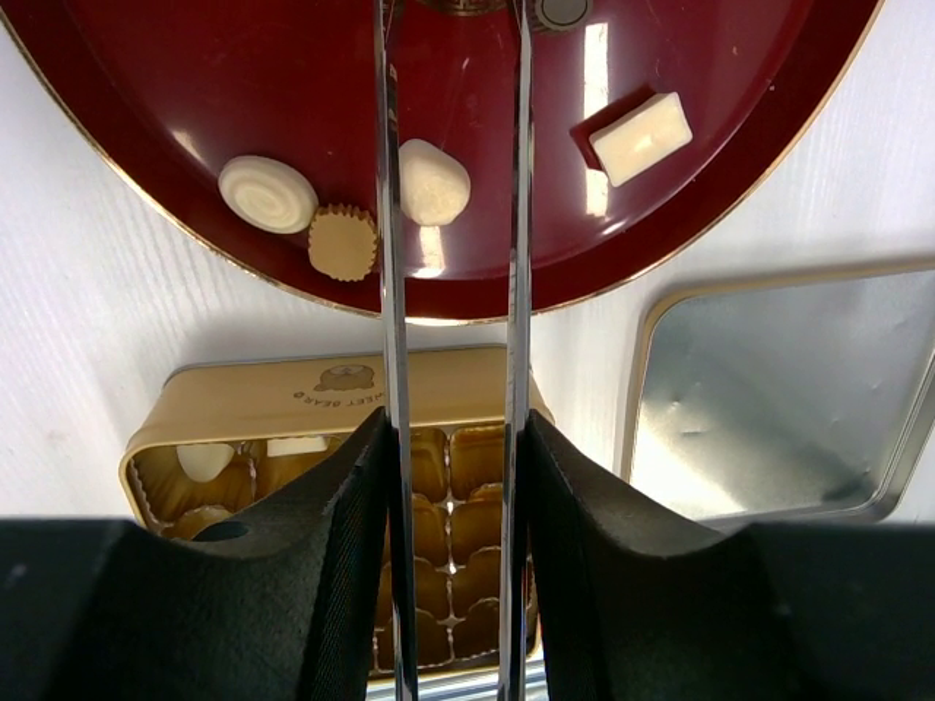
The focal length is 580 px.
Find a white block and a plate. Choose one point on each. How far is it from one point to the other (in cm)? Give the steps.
White block: at (647, 135), depth ≈ 22.3 cm
Plate: at (177, 88), depth ≈ 21.0 cm
Gap in the image plane ≈ 17.8 cm
Depth gap = 22.3 - 21.0 = 1.3 cm
Straight-line distance = √(gap in the image plane² + depth gap²) = √(17.8² + 1.3²) = 17.8 cm
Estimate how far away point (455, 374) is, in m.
0.263
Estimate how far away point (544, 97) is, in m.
0.228
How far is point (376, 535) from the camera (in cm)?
10.5
